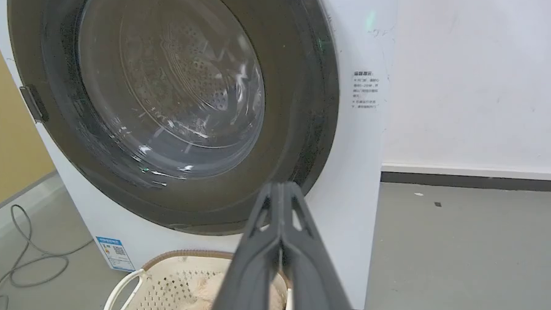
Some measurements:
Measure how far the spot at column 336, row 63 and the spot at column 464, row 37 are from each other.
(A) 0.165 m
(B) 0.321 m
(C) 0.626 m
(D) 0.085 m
(C) 0.626 m
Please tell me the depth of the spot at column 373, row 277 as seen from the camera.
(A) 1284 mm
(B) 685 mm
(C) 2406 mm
(B) 685 mm
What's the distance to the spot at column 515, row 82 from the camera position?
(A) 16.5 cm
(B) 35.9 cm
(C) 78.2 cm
(C) 78.2 cm
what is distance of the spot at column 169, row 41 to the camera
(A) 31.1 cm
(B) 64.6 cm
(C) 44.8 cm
(C) 44.8 cm
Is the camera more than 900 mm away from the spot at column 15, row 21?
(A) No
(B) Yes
(A) No
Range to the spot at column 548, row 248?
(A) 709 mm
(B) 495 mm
(A) 709 mm
